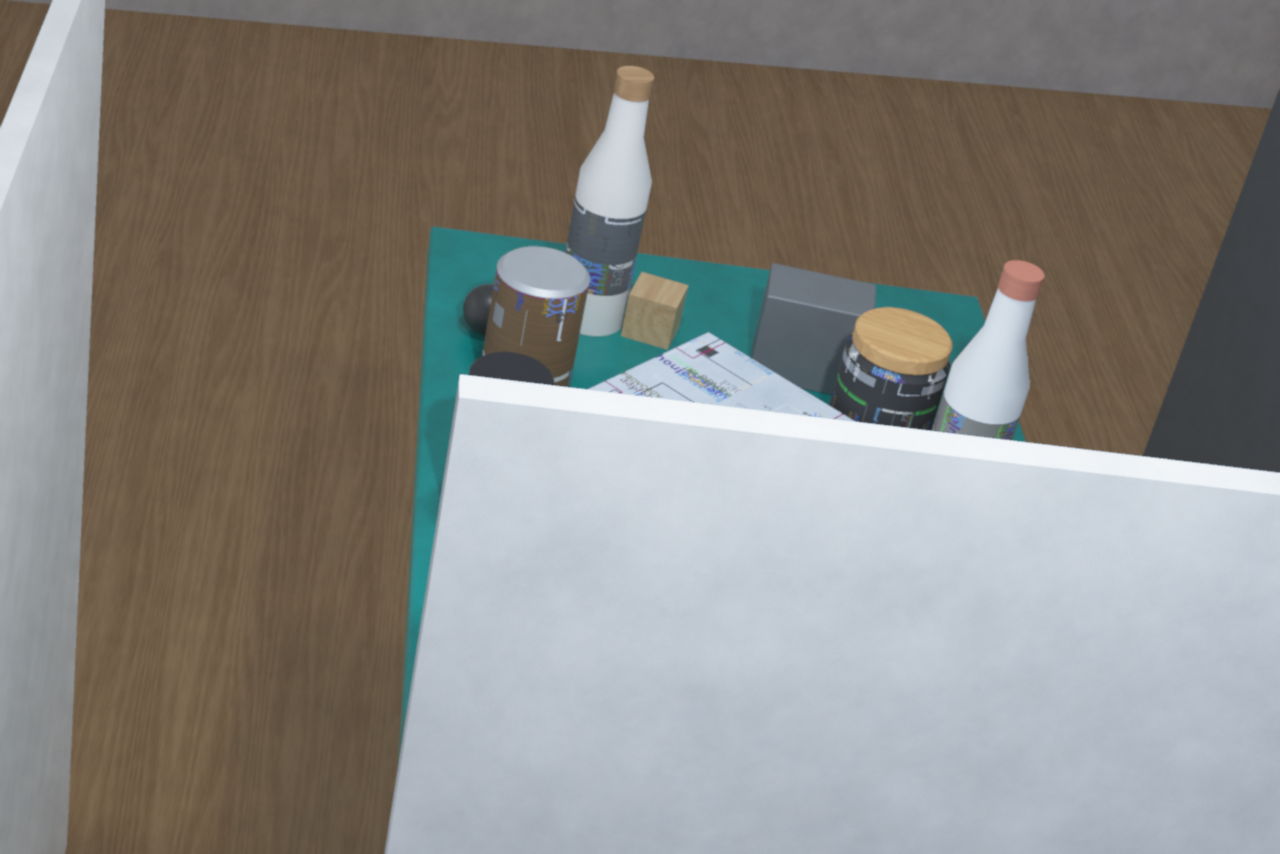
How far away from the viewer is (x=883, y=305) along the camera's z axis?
201.2 centimetres

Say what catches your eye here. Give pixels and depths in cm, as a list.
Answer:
- block (808, 324): 183.5 cm
- bottle (613, 204): 181.0 cm

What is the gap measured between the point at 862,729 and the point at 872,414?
1.727 feet

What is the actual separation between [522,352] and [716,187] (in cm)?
225.4

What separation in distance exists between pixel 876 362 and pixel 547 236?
204.7 centimetres

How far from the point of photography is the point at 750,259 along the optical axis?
3759 millimetres

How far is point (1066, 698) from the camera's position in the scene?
48.02 inches

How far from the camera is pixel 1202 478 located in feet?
3.760

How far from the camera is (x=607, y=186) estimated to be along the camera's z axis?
1.803 m

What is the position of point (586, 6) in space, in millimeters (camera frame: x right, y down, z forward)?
(-103, -812, 4280)

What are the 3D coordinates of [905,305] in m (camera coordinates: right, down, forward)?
(0.242, -0.111, 2.020)

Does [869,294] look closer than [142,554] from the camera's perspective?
Yes

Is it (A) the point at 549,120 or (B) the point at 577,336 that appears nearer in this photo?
(B) the point at 577,336

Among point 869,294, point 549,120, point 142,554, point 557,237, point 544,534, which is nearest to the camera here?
point 544,534

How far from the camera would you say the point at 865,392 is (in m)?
1.712

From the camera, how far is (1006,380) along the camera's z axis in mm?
1643

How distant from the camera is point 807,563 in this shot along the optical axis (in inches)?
45.54

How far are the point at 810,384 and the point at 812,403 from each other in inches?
5.36
